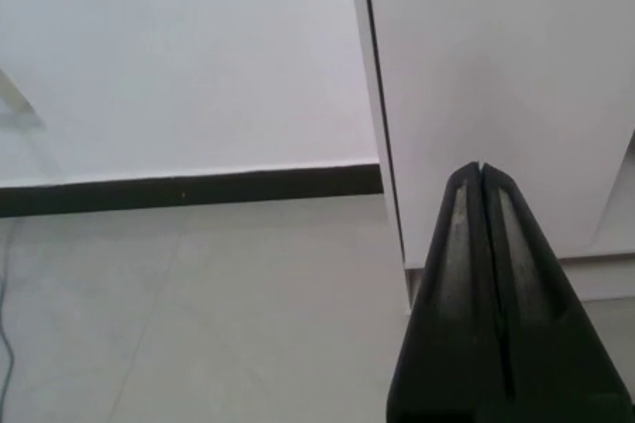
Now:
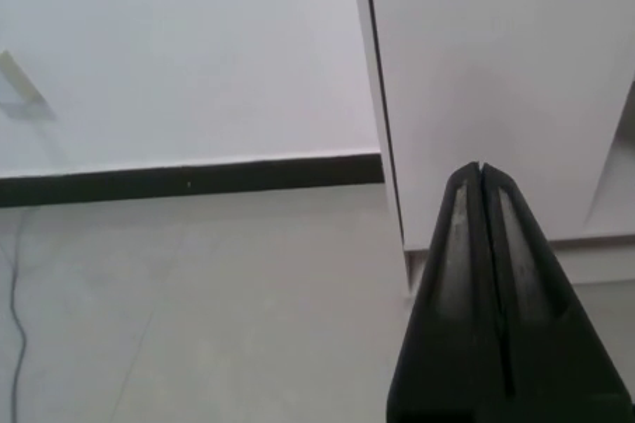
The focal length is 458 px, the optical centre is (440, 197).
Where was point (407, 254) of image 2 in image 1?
[407, 271]
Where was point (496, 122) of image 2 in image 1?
[502, 140]
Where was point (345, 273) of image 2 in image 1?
[343, 288]
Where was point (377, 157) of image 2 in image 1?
[376, 167]
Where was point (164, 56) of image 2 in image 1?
[156, 65]
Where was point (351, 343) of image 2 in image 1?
[349, 362]
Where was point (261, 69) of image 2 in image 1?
[257, 78]
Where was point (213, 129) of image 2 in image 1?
[208, 139]
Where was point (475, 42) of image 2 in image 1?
[481, 59]
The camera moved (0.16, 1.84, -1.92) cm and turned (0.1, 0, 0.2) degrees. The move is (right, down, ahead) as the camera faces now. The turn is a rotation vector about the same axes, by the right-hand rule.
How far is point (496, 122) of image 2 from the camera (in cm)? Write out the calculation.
In image 1: (502, 140)
Lens distortion: small
With the camera's turn undone = (502, 140) rotated by (-0.1, 0, -0.2) degrees = (502, 141)
Shift in y = 141 − 122 = 19 px
Pixels from centre = 141 − 197 = -56 px
Depth = (focal length × move down − pixels from centre × move ahead) / shift = (458 × 1.84 − (-56) × (-1.92)) / 19 = (842.72 − 107.52) / 19 = 735.2 / 19 = 38.7 cm
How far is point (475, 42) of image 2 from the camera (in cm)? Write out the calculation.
In image 1: (481, 59)
Lens distortion: small
With the camera's turn undone = (481, 59) rotated by (-0.1, 0, -0.2) degrees = (480, 60)
Shift in y = 60 − 42 = 18 px
Pixels from centre = 60 − 197 = -137 px
Depth = (focal length × move down − pixels from centre × move ahead) / shift = (458 × 1.84 − (-137) × (-1.92)) / 18 = (842.72 − 263.04) / 18 = 579.68 / 18 = 32.2 cm
